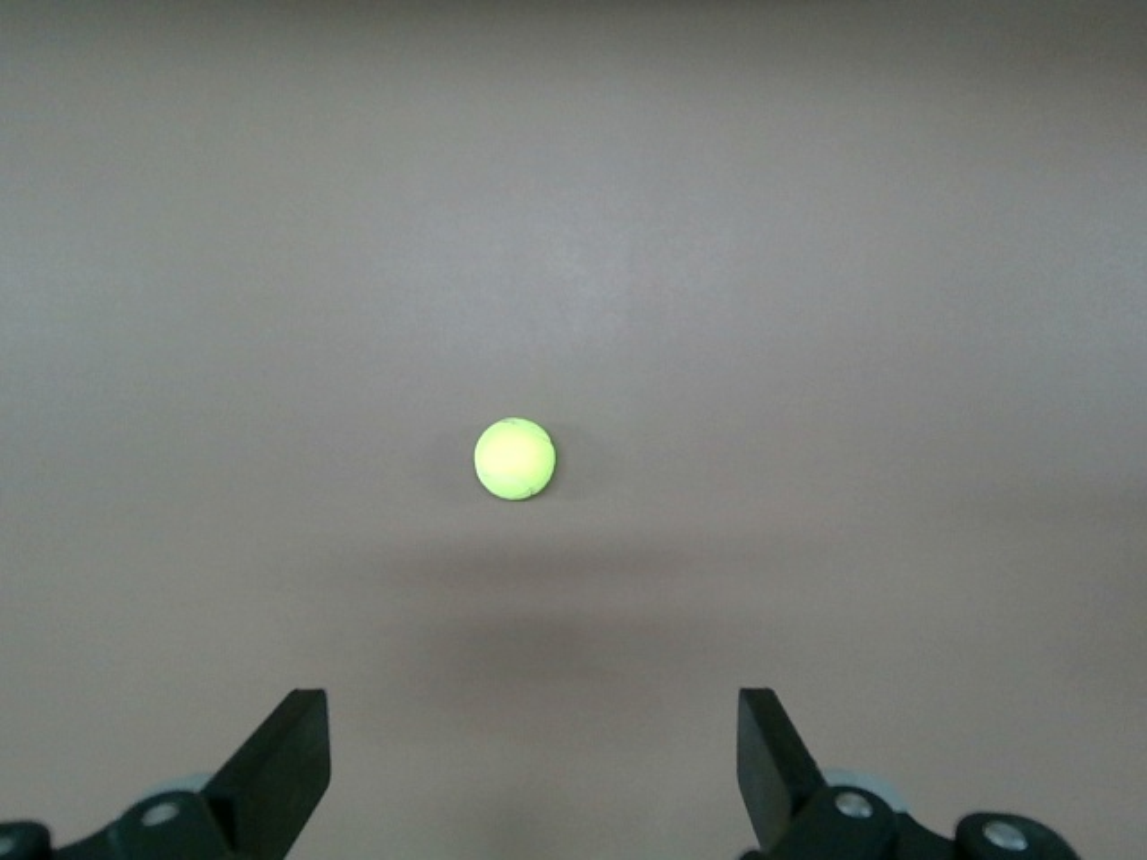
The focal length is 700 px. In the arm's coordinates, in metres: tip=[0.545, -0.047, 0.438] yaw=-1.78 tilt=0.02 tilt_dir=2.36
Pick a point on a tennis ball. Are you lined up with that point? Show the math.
Tennis ball: at (515, 457)
Spot straight below the gripper: (573, 457)
Error right in the image ≈ -0.045 m
Error up in the image ≈ 0.007 m
Image right, in the arm's axes = (cos(yaw), sin(yaw)) = (cos(-1.78), sin(-1.78)) = (-0.208, -0.978)
Image up, in the arm's axes = (-sin(yaw), cos(yaw)) = (0.978, -0.208)
Move = error right × image right + error up × image up = -0.045 × (-0.208, -0.978) + 0.007 × (0.978, -0.208) = (0.016, 0.043) m
Target = tip + move = (0.545, -0.047) + (0.016, 0.043) = (0.561, -0.004) m
Length of the move = √(0.016² + 0.043²) = 0.046 m
Lined up (within 0.02 m)? 0.046 ≥ 0.02, so no
